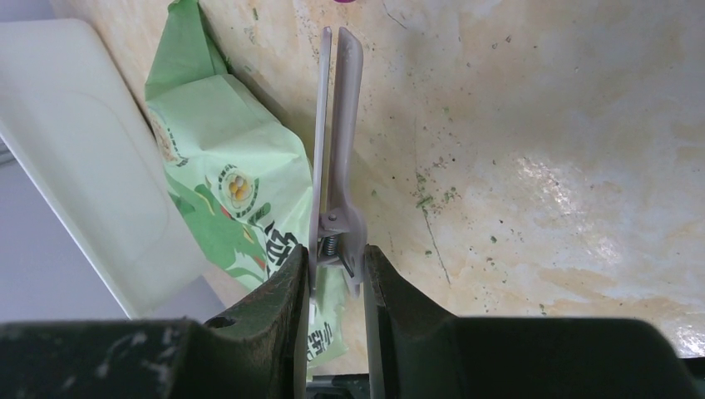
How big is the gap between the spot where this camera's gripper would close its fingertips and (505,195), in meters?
0.08

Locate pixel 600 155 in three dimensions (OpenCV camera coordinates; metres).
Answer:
(0.088, -0.017, 0.127)

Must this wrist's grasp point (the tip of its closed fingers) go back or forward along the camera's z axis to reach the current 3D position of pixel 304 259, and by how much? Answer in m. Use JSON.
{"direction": "back", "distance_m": 0.022}

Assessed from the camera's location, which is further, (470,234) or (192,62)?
(192,62)

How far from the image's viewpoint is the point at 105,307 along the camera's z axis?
716 millimetres

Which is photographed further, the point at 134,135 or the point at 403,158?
the point at 134,135

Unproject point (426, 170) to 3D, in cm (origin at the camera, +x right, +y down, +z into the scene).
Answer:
(3.8, -1.6, 18.7)

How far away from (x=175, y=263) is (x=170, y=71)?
323 mm

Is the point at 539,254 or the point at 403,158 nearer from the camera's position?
the point at 539,254

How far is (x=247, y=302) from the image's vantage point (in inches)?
3.47

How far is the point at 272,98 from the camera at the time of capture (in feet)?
0.83

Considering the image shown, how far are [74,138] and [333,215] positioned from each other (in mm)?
431

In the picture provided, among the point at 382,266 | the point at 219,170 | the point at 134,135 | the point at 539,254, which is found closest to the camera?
the point at 382,266

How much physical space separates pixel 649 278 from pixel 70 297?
892 millimetres

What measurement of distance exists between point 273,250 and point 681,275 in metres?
0.20

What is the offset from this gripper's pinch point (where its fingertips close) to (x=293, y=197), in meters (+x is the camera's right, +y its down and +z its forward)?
(-0.032, -0.023, 0.069)

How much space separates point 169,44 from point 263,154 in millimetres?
133

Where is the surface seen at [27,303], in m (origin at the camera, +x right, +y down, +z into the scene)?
(-0.615, 0.192, 0.671)

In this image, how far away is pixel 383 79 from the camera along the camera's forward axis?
0.18 metres

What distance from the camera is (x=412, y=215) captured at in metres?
0.21

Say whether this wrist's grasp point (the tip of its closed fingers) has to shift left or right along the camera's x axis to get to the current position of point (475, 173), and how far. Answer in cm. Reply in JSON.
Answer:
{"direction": "right", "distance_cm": 6.1}

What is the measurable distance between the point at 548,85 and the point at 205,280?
0.78 meters

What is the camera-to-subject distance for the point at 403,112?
0.589 feet

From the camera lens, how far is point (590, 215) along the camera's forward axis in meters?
0.14

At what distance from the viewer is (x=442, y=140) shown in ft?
0.56

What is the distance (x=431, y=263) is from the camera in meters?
0.22

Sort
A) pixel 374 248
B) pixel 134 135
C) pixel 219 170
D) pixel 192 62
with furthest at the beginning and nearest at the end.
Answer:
pixel 134 135, pixel 192 62, pixel 219 170, pixel 374 248
